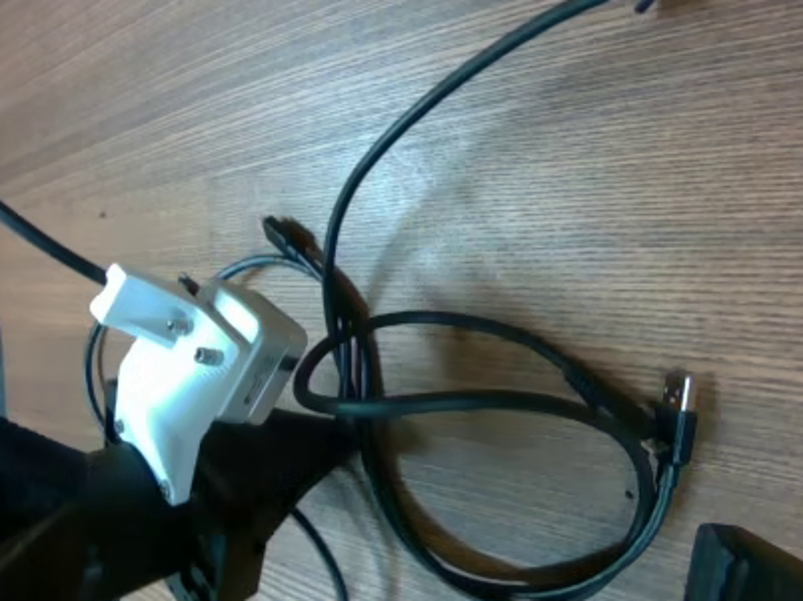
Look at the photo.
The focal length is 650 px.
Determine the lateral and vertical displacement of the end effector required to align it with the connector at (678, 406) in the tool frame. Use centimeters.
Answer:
9.9 centimeters to the right, 5.2 centimeters down
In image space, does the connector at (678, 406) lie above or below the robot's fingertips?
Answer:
above
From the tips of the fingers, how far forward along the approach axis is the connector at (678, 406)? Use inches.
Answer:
4.9 inches
